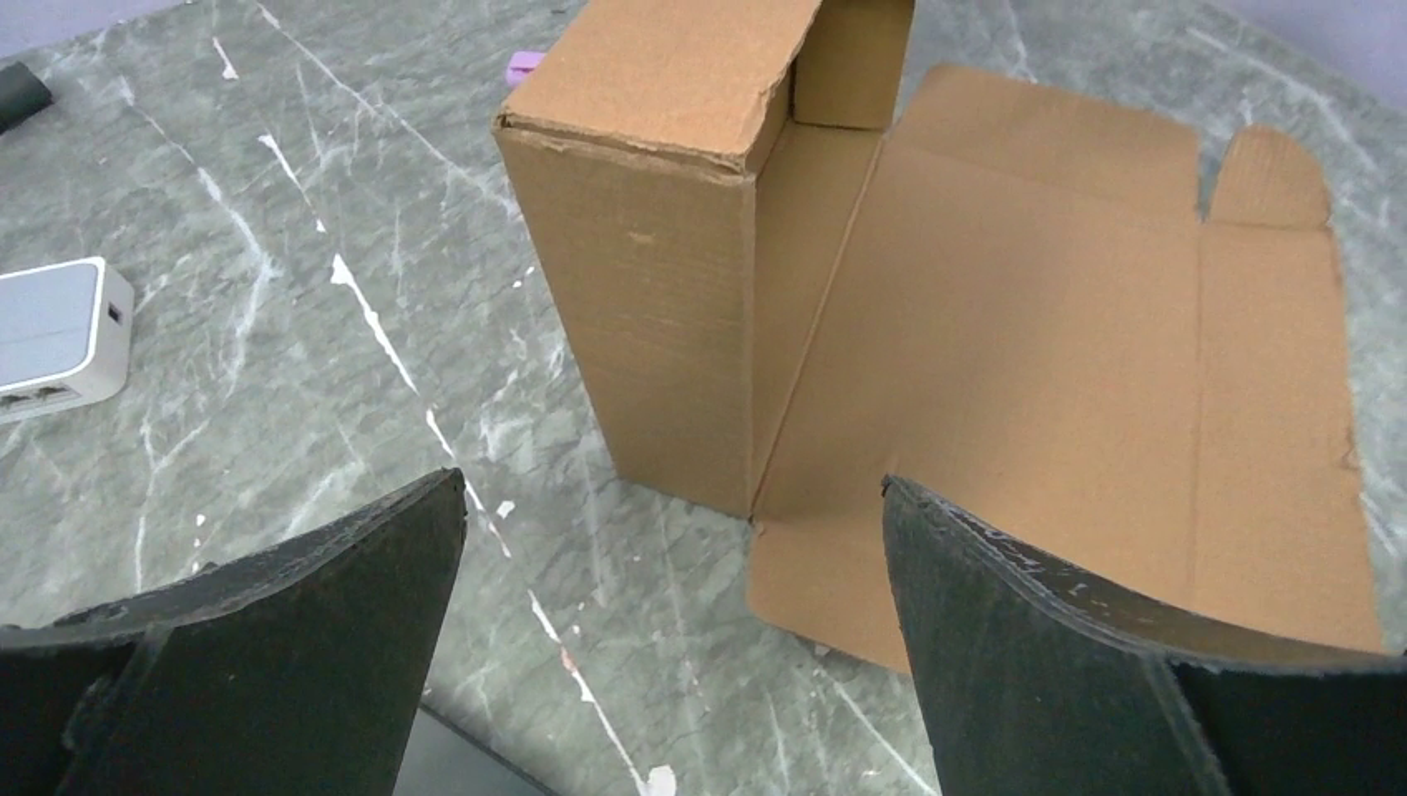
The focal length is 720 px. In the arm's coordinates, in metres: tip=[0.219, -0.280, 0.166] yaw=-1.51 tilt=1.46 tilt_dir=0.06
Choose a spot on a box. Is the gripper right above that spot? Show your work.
Box: pixel (939, 299)
Spot straight below the gripper: (664, 660)
Gap right in the image: about 0.133 m
Gap up in the image: about 0.178 m
Image right, in the arm's axes = (cos(yaw), sin(yaw)) = (cos(-1.51), sin(-1.51)) = (0.061, -0.998)
Image up, in the arm's axes = (-sin(yaw), cos(yaw)) = (0.998, 0.061)
Move = gap right * image right + gap up * image up = 0.133 * (0.061, -0.998) + 0.178 * (0.998, 0.061) = (0.186, -0.122) m
New position = tip + move = (0.219, -0.280) + (0.186, -0.122) = (0.405, -0.402) m
Length of the move = sqrt(0.186^2 + (-0.122)^2) = 0.222 m
Lined up (within 0.02 m)? 0.222 >= 0.02, so no
